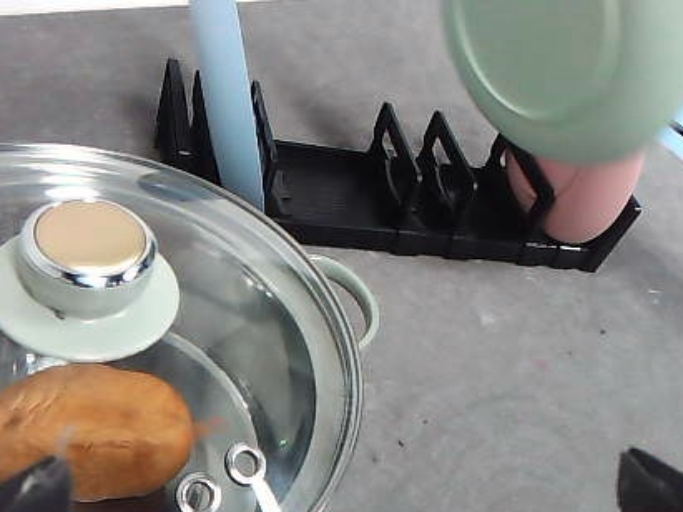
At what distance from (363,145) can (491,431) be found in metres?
0.338

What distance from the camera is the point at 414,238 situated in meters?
0.640

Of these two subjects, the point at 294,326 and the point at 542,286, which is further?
the point at 542,286

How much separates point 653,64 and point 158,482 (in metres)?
0.329

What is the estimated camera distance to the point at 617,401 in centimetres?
59.6

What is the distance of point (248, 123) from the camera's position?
1.586 ft

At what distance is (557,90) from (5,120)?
42.8 cm

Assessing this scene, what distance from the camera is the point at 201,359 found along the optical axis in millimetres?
437

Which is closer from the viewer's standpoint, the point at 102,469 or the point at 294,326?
the point at 102,469

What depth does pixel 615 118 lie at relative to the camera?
433 mm

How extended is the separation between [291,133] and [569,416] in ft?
1.203

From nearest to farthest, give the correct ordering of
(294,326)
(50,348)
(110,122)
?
(50,348)
(294,326)
(110,122)

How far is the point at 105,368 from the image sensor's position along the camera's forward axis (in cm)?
35.3

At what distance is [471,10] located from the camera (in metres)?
0.481

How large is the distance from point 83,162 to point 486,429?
1.056 feet

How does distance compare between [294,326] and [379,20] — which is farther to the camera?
[379,20]

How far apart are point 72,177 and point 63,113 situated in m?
0.287

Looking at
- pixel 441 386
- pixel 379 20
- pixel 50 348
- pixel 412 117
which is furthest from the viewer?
pixel 379 20

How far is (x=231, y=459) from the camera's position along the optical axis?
10.65 inches

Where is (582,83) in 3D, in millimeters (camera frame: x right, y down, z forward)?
(137, -97, 432)

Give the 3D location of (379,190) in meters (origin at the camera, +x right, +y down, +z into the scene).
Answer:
(0.035, -0.059, 0.685)

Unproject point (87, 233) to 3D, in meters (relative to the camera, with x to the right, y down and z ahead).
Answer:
(-0.093, -0.008, 0.278)

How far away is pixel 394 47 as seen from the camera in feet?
3.091
